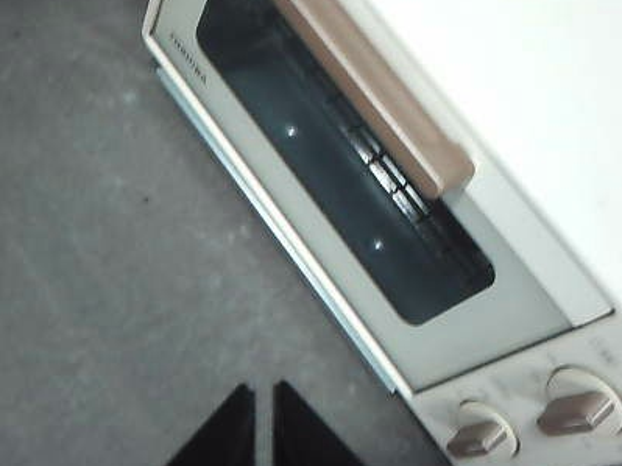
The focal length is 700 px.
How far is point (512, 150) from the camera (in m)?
0.298
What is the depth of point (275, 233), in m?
0.459
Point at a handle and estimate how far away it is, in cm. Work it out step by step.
Location: (432, 161)
Opposite edges: (340, 87), (379, 56)
Size in pixels = √((379 − 340)² + (87 − 56)²) = 50 px
Actual size ≈ 2.3 cm
Depth = focal length × actual size / size in pixels = 700 × 2.3 / 50 = 32.2 cm
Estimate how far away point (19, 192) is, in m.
0.431
